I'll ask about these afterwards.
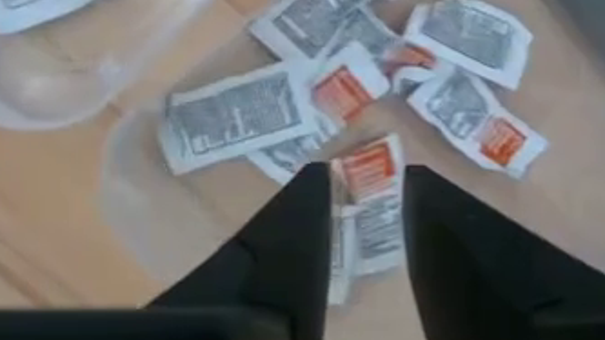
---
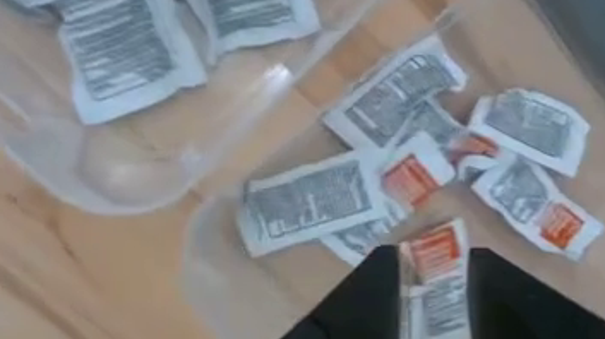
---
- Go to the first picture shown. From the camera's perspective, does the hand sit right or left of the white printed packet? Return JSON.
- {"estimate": "left"}
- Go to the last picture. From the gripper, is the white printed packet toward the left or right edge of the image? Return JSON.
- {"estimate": "right"}
